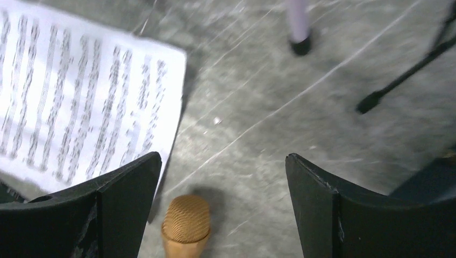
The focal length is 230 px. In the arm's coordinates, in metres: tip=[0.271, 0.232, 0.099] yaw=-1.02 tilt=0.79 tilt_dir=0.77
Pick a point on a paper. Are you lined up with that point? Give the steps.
Paper: pixel (92, 79)
Spot straight below the gripper: (246, 137)
Error right in the image ≈ -0.175 m
Error up in the image ≈ 0.061 m
Image right, in the arm's axes = (cos(yaw), sin(yaw)) = (cos(-1.02), sin(-1.02)) = (0.523, -0.852)
Image up, in the arm's axes = (-sin(yaw), cos(yaw)) = (0.852, 0.523)
Move = error right · image right + error up · image up = -0.175 · (0.523, -0.852) + 0.061 · (0.852, 0.523) = (-0.040, 0.181) m
New position = tip + move = (0.271, 0.232) + (-0.040, 0.181) = (0.231, 0.413) m
Distance to move = √((-0.040)² + 0.181²) = 0.185 m
Lined up (within 0.02 m)? 0.185 ≥ 0.02, so no
